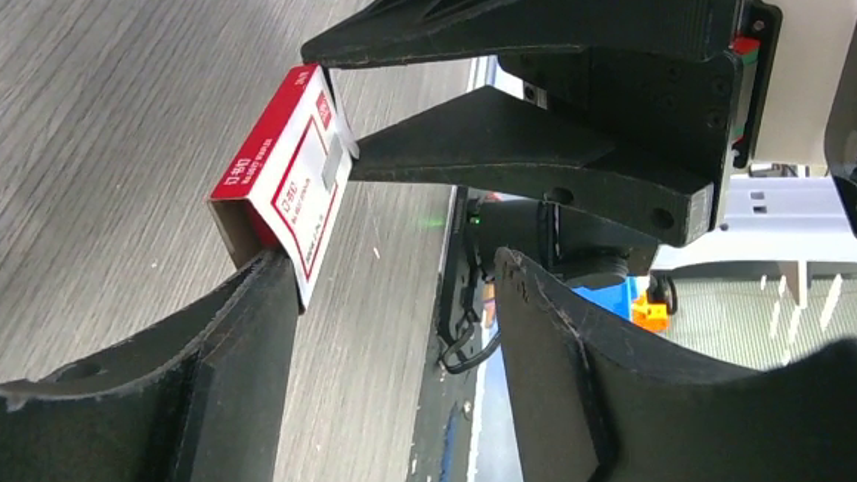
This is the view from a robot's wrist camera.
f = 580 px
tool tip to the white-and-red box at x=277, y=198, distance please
I estimate 0.034 meters.

